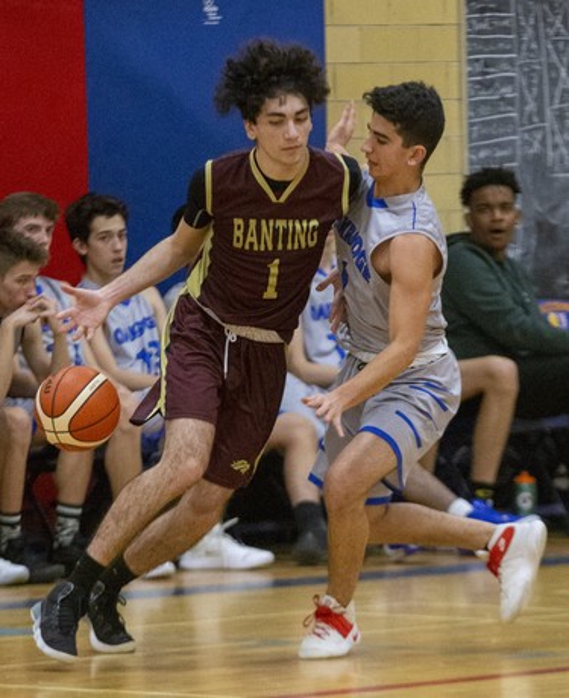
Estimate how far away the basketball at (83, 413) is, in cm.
1181.2
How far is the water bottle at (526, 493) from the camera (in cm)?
1842.2
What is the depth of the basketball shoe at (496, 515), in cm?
1477.0
